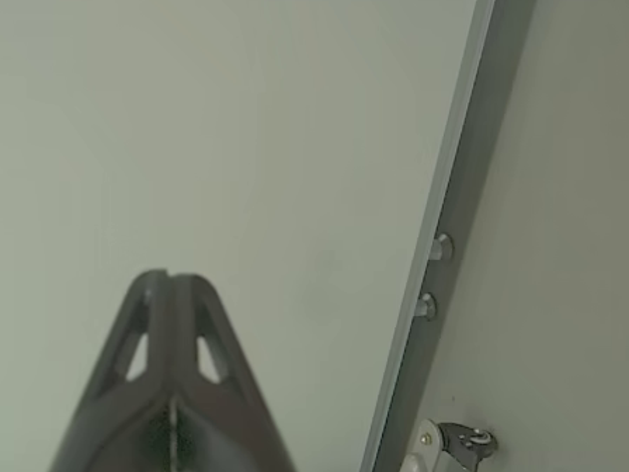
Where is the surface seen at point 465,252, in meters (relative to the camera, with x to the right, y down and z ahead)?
(0.182, 0.021, 0.935)

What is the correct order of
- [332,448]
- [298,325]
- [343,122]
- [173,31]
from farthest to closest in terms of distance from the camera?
[332,448] → [298,325] → [343,122] → [173,31]

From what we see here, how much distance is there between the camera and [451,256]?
0.964 m

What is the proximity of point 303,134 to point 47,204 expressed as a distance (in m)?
0.287

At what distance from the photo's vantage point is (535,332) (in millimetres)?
817

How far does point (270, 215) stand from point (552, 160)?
0.293m

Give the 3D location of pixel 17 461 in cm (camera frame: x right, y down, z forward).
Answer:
(-39.3, 30.6, 86.7)

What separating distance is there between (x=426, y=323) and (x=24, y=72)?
0.652m

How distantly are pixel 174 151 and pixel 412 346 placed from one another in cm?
51.6

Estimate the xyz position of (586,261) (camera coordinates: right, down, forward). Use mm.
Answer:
(254, 25, 742)

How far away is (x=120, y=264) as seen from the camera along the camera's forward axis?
0.766m

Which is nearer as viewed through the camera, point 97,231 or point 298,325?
point 97,231

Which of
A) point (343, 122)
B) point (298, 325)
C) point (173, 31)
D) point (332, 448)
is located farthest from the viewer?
point (332, 448)

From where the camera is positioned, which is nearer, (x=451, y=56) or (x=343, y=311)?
(x=451, y=56)

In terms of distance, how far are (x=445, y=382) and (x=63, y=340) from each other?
20.16 inches

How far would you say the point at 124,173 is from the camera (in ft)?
2.352

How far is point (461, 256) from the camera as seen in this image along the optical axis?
0.948 meters

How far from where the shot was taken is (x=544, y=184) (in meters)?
0.795

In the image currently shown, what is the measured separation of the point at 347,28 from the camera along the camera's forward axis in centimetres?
71.8

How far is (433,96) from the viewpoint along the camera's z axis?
2.580 ft

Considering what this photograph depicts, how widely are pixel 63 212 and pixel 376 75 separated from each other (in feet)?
1.187

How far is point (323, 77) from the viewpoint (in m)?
0.736

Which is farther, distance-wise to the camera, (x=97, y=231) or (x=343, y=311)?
(x=343, y=311)
